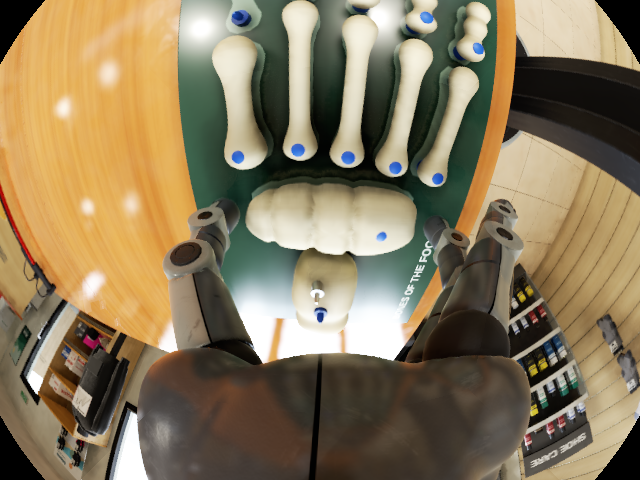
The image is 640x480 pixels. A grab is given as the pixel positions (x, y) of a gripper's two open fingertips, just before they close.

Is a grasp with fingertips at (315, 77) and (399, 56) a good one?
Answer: No

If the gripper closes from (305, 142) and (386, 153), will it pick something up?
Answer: No

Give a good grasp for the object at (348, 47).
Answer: [[325, 88], [379, 95]]

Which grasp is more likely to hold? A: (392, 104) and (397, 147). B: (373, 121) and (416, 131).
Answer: B

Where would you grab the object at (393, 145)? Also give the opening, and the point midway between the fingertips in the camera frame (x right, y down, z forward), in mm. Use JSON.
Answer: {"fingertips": [[374, 100], [423, 114]], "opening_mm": 35, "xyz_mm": [52, -86, 119]}

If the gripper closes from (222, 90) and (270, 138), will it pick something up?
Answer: No

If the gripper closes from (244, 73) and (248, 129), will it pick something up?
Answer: No

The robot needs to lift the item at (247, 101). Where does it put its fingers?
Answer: [[220, 106], [274, 97]]

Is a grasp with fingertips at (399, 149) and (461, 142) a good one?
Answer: No

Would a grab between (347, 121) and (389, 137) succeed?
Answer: No

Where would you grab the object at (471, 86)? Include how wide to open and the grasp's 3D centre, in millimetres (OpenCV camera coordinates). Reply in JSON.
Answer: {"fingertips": [[421, 115], [460, 133]], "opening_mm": 34, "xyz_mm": [84, -80, 121]}

